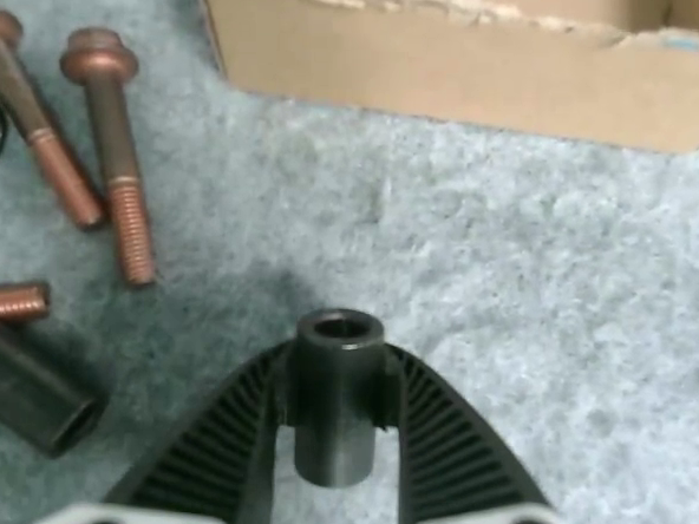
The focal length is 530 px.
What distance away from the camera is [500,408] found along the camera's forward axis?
14.0 cm

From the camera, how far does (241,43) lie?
0.450ft

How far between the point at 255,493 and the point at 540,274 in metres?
0.101

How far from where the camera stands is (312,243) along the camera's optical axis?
0.490 feet

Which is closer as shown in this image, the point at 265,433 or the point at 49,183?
the point at 265,433

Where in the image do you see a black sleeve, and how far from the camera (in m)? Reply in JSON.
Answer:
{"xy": [334, 417], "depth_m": 0.111}

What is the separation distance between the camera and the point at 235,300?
144 mm

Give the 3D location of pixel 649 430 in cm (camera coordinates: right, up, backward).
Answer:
(8.1, -4.5, -14.1)

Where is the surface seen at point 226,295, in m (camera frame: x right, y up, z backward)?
(-0.033, -0.009, -0.144)

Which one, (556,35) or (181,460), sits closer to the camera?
(181,460)

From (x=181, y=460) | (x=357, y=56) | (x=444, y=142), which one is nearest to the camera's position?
(x=181, y=460)

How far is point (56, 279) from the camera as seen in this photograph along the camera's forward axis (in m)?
0.143

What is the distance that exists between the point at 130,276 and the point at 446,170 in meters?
0.093

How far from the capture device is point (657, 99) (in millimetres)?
139

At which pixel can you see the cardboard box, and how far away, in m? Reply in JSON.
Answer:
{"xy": [446, 74], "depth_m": 0.138}

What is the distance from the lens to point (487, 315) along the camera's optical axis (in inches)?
5.78

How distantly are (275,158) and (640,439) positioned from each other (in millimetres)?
127

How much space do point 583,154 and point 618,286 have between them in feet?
0.139

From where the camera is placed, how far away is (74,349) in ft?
0.453
